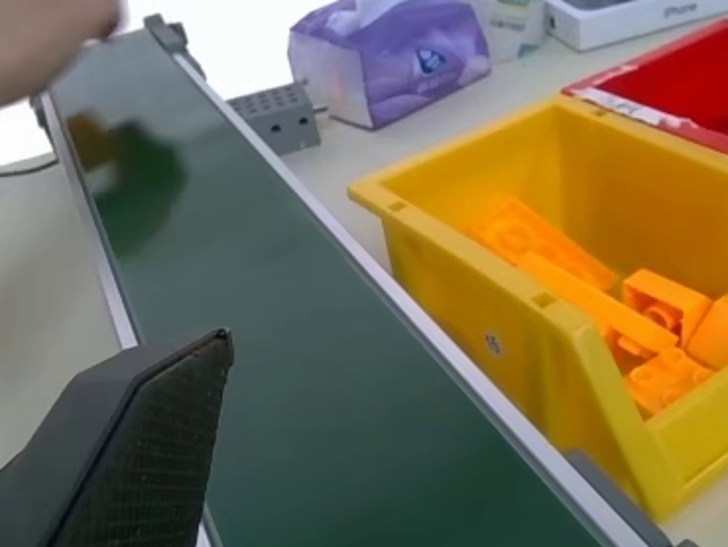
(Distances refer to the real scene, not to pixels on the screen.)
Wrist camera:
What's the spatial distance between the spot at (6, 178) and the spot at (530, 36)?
41.8 centimetres
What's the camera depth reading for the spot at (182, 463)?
8.6 centimetres
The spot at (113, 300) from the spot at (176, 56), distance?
32.3 centimetres
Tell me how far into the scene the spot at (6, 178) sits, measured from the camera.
59.8 centimetres
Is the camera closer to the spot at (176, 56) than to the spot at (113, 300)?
no
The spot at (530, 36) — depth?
62.4 centimetres
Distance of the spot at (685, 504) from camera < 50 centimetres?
yes
